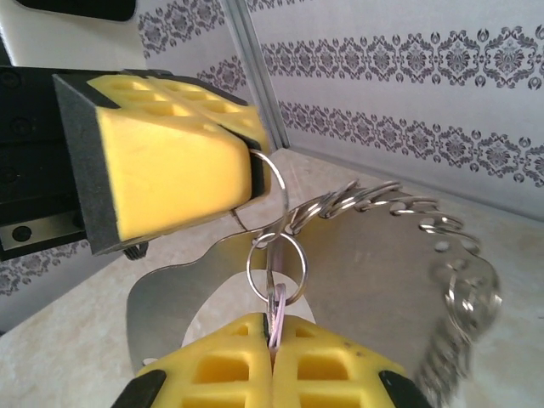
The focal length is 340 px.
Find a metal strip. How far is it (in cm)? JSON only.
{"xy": [236, 12], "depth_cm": 69.5}
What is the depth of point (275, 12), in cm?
64.1
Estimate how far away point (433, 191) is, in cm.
55.9
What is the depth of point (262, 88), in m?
0.792
